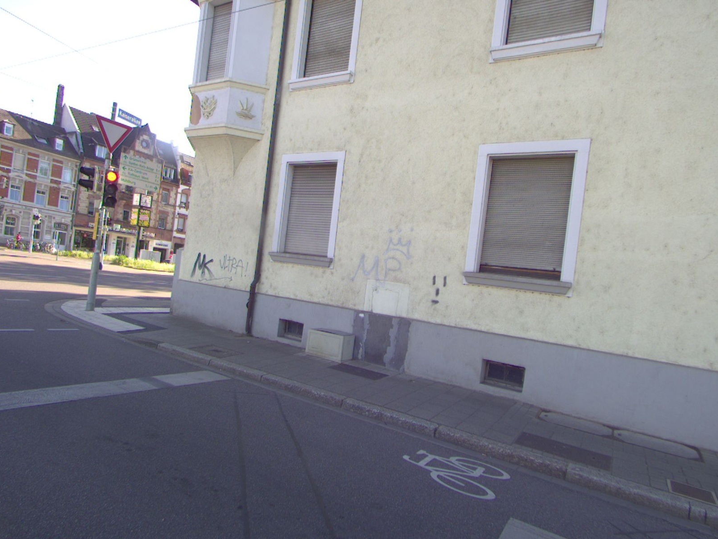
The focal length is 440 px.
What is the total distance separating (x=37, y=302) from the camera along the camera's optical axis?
1070 centimetres

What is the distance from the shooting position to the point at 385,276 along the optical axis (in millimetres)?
7560

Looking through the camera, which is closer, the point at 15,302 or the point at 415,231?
the point at 415,231

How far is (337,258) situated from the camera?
8098 millimetres

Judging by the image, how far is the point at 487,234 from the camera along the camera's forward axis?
6.90 m

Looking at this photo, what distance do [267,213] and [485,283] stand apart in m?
4.68

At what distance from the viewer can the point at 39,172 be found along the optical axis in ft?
169

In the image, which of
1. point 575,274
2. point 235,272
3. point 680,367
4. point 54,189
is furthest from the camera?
point 54,189

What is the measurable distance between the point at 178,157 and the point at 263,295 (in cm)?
6667

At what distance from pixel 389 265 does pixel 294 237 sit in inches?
90.6

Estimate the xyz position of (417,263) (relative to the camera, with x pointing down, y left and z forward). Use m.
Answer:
(-0.10, -0.96, 7.30)

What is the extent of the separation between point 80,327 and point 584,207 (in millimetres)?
8894

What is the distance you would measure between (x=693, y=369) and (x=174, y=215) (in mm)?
69505

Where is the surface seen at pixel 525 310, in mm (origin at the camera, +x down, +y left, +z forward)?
(566, -2391, 6350)

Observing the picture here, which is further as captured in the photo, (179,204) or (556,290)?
(179,204)

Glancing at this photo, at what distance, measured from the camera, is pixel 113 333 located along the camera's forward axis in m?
8.17

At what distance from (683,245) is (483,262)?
2513mm

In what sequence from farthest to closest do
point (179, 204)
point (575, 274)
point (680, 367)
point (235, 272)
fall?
point (179, 204), point (235, 272), point (575, 274), point (680, 367)

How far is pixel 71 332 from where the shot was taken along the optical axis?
25.6 feet

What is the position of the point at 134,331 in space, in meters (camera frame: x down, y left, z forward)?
(1.14, 4.30, 8.44)

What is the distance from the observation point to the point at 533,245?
21.4 ft

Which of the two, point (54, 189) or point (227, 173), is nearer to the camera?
point (227, 173)

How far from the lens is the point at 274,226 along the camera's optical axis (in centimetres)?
896
